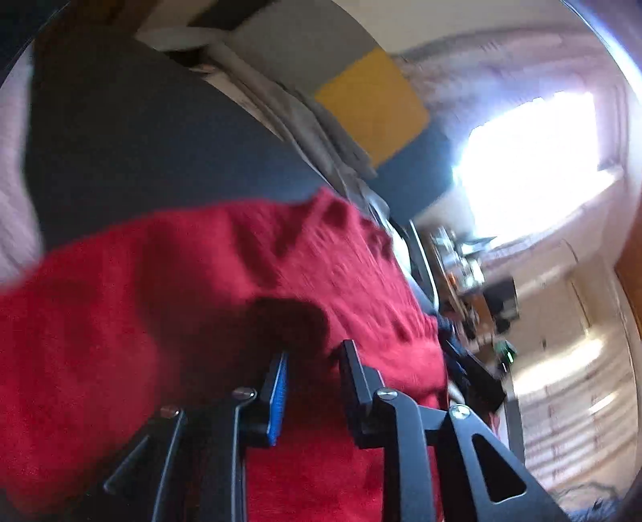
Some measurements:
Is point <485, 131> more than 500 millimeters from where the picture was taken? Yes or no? yes
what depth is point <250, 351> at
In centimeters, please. 12.6 centimeters.
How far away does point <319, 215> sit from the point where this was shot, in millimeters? Approximately 245 millimeters.
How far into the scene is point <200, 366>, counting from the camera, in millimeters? Maybe 107 millimeters.
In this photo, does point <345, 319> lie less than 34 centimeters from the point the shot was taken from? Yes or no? yes
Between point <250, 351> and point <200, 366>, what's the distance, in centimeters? roughly 2.9 centimeters
